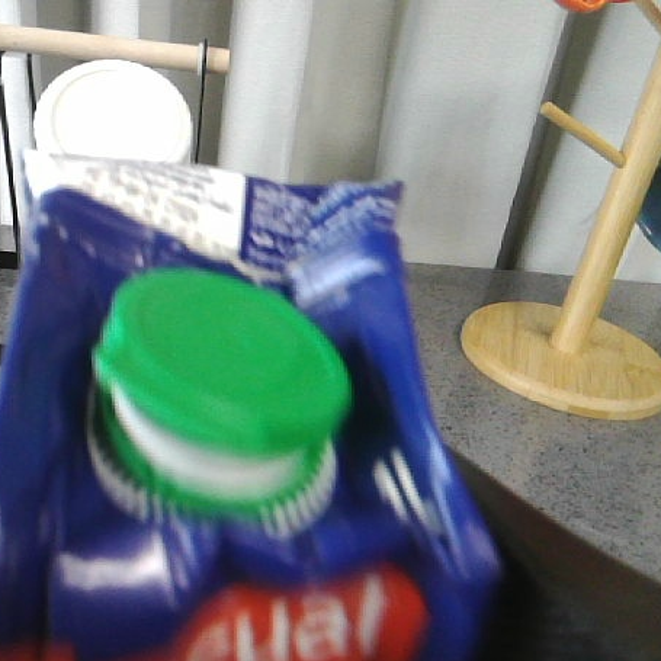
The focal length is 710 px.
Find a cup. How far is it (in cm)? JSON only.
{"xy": [103, 108], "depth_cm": 34.2}
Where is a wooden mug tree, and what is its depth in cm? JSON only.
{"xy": [571, 362], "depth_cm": 46.9}
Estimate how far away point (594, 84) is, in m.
0.551
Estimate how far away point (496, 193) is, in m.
0.570
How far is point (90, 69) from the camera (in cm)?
34.7
